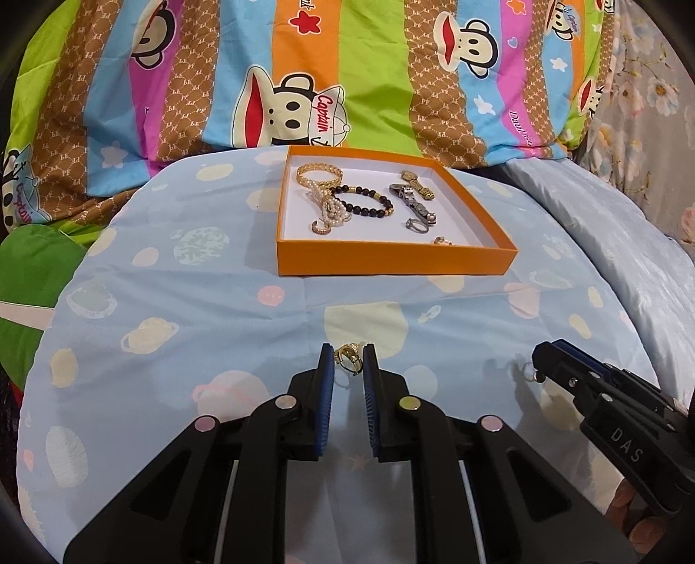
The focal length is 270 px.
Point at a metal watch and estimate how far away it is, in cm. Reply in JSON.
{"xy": [409, 198], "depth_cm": 29.3}
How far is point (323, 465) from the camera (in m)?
0.112
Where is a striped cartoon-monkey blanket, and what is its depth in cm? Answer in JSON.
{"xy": [347, 74], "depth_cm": 39.7}
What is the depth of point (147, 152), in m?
0.379
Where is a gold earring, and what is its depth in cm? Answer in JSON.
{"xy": [347, 358], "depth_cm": 15.6}
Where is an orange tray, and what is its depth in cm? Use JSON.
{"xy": [391, 260], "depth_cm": 19.5}
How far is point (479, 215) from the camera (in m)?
0.264
